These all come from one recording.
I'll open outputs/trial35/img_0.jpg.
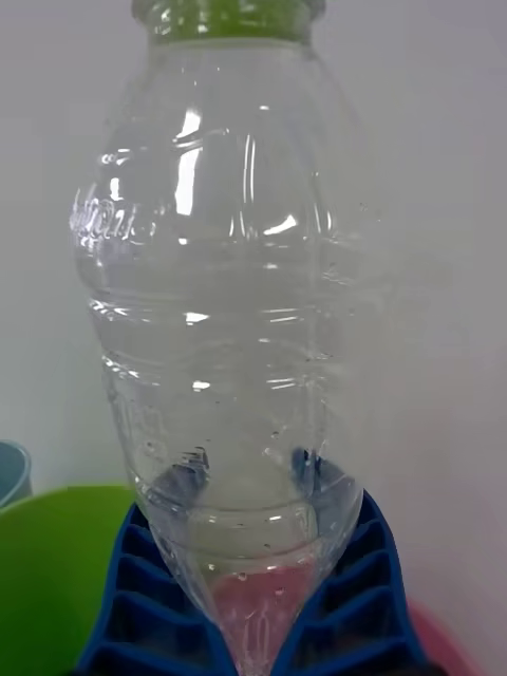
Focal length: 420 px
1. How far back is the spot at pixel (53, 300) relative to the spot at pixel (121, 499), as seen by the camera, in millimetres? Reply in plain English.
Something like 96 mm.
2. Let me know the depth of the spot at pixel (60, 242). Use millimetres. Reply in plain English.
Roughly 413 mm from the viewpoint.
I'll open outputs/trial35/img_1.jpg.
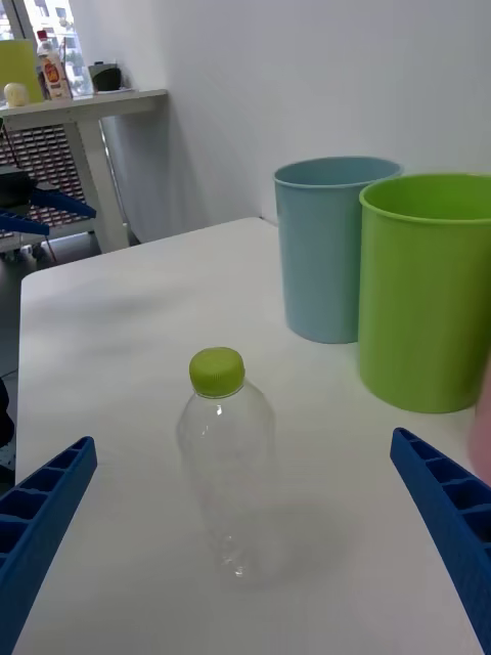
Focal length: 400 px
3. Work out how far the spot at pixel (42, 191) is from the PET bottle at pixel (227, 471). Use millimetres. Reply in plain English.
Approximately 493 mm.
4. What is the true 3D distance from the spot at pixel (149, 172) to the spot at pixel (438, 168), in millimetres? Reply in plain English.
Best guess: 1703 mm.
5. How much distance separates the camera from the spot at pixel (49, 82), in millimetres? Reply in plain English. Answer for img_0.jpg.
I'd estimate 378 mm.
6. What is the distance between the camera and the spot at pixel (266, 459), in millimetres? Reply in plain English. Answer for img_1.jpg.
Roughly 255 mm from the viewpoint.
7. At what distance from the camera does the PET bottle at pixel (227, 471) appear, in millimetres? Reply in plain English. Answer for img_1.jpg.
241 mm from the camera.
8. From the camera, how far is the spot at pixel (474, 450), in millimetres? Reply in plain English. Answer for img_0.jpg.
Roughly 391 mm from the viewpoint.
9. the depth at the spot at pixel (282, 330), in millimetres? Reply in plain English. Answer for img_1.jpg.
Somewhere near 610 mm.
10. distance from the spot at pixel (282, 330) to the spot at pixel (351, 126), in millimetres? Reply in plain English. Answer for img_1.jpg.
374 mm or so.
